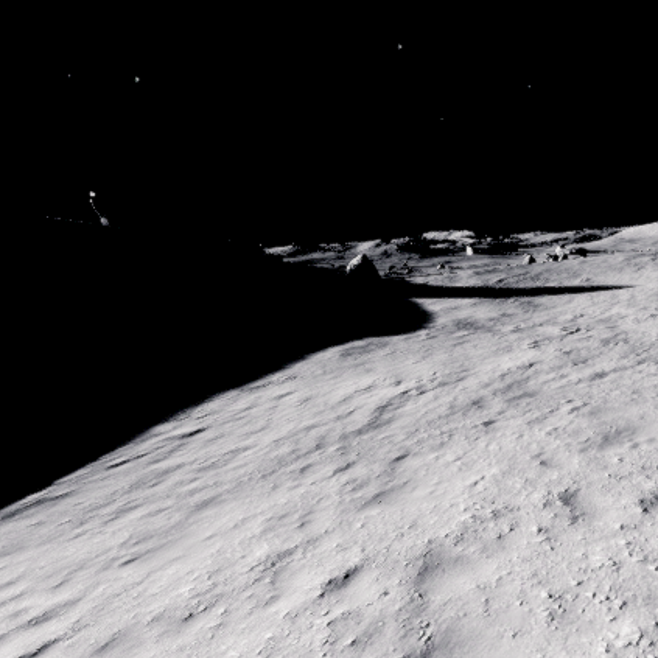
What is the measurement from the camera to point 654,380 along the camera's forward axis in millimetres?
10969

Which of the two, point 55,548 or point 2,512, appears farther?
point 2,512

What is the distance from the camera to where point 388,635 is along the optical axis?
500cm

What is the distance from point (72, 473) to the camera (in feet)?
48.7

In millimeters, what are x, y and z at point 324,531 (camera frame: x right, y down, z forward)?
(-48, 3265, 7838)

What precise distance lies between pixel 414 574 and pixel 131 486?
9.28 metres

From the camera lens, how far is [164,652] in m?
5.87

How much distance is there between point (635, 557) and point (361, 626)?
3051 mm

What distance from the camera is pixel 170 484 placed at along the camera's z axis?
40.4ft

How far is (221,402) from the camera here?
19.7 m

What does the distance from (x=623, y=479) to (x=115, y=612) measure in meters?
7.47

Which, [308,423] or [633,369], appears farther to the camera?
[308,423]

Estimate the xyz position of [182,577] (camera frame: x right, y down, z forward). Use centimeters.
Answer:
(-219, 382, 761)

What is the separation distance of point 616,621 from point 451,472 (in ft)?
14.6

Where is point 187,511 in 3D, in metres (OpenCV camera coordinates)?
(-2.86, 3.78, 10.33)

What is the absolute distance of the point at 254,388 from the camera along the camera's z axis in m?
20.9

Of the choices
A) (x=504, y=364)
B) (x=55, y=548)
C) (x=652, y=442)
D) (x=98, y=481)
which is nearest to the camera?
(x=652, y=442)

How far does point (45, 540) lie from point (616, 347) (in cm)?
1651

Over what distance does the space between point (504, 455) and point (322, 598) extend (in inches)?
172

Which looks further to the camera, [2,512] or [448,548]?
[2,512]

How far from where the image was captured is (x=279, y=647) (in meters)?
5.34

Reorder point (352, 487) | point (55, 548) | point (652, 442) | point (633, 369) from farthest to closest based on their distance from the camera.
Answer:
point (633, 369) → point (55, 548) → point (352, 487) → point (652, 442)

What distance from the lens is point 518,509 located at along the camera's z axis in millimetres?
6710
